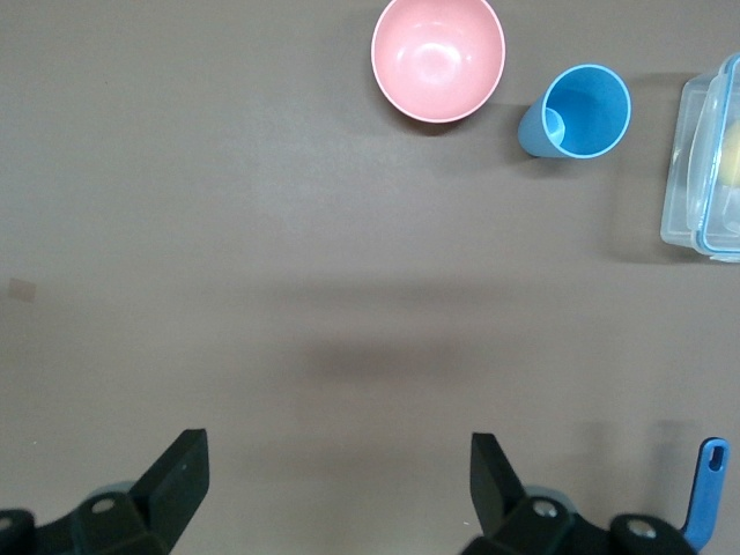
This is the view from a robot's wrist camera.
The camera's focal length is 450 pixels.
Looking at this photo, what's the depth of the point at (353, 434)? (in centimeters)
56.2 centimeters

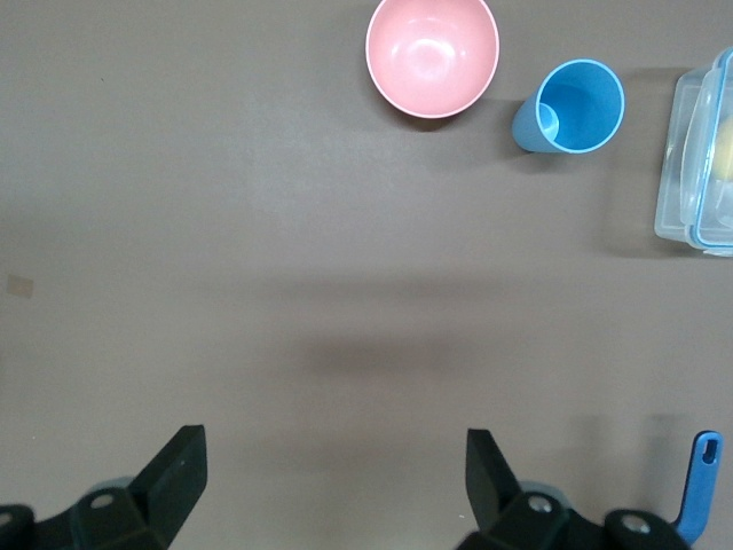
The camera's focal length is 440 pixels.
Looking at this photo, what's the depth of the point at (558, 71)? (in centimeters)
41.1 centimeters

